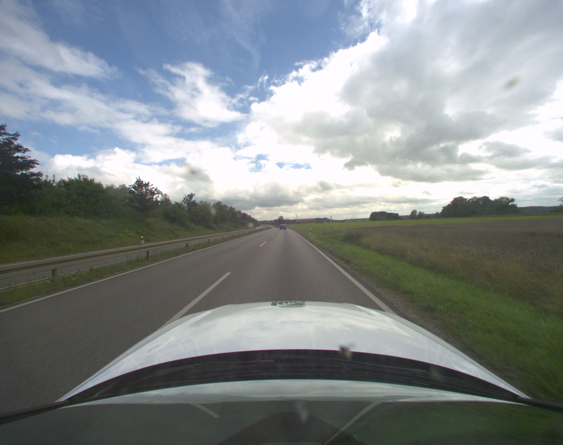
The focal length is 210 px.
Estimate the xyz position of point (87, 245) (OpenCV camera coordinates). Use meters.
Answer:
(-19.86, 2.43, 21.18)

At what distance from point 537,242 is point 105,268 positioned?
1730 cm

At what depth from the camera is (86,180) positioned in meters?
33.3

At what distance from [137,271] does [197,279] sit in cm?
292

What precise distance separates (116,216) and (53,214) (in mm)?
8572

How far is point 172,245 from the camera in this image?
11629mm

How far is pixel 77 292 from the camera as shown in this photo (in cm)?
512

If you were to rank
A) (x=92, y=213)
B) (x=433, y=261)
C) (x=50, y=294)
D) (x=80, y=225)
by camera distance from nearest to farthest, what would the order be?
(x=50, y=294) → (x=433, y=261) → (x=80, y=225) → (x=92, y=213)

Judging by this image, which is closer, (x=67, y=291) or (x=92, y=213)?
(x=67, y=291)

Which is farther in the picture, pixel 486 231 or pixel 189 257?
pixel 486 231

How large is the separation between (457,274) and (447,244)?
3241mm

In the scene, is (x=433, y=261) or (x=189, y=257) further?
(x=189, y=257)

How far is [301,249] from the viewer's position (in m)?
12.3

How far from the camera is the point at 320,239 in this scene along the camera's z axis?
17349 mm

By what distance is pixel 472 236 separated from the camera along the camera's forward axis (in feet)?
39.0

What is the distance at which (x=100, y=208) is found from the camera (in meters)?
33.2

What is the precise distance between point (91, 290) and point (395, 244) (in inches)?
470

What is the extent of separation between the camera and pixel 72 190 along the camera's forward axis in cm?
3068

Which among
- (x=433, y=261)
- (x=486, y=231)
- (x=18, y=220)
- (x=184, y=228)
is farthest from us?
(x=184, y=228)

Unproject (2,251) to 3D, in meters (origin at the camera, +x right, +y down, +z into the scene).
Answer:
(-20.84, 2.18, 15.50)

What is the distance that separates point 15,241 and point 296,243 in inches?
888

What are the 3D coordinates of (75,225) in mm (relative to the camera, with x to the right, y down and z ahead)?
(-23734, 463, 23781)

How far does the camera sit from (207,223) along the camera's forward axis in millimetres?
59016
